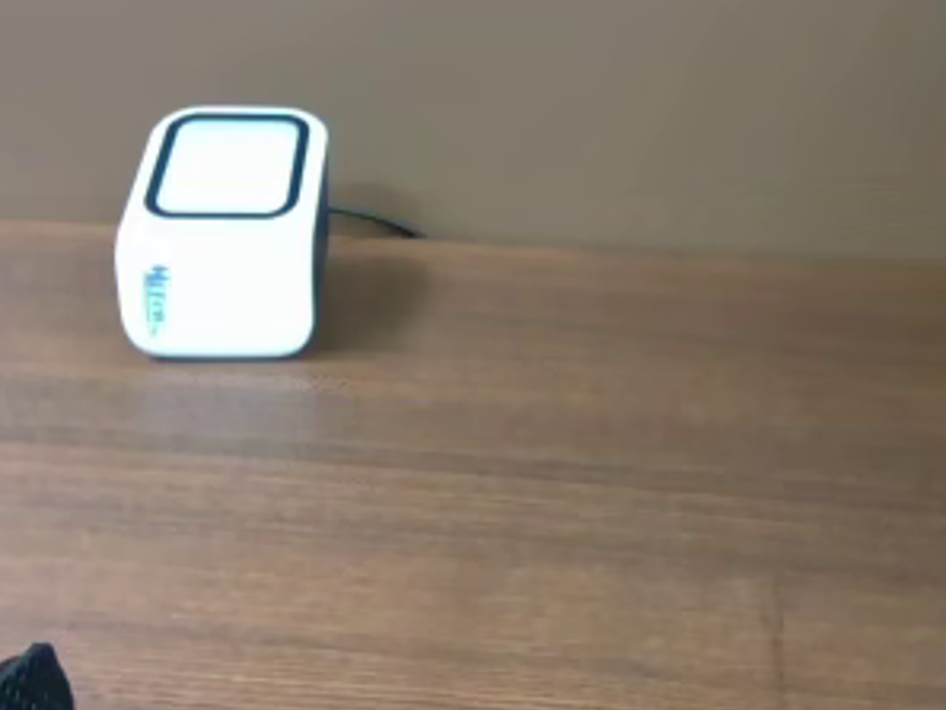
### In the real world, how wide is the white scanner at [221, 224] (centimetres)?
9.4 centimetres

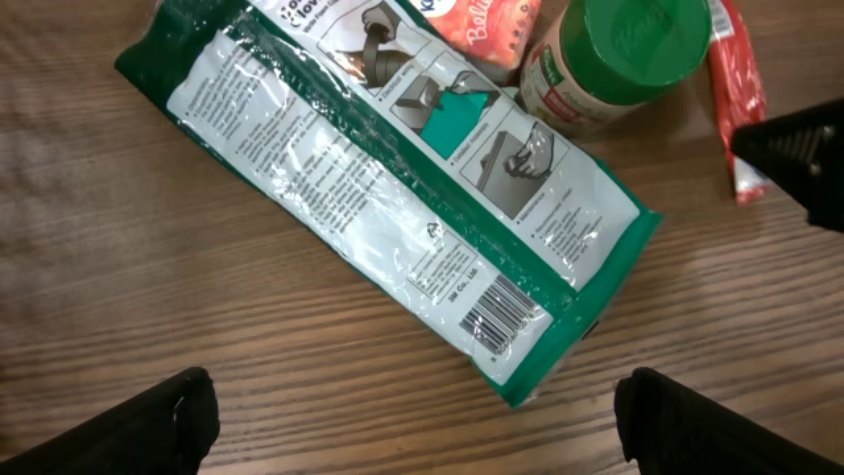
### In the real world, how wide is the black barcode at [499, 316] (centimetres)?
3.6 centimetres

